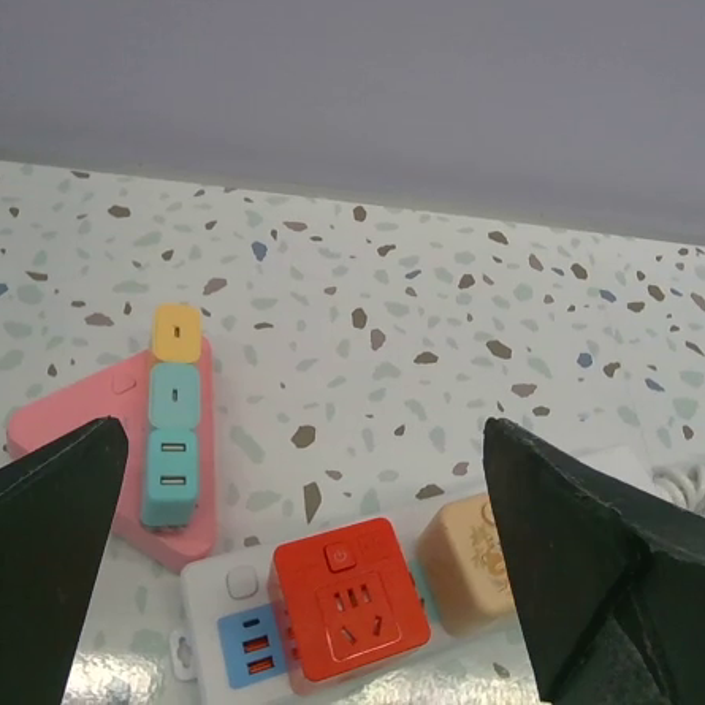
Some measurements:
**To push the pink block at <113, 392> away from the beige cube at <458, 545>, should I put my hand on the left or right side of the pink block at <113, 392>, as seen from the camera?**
right

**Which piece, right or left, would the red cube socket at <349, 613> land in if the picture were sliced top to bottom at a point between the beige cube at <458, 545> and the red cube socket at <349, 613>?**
left

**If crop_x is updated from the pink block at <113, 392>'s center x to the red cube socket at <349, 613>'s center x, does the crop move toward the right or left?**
right

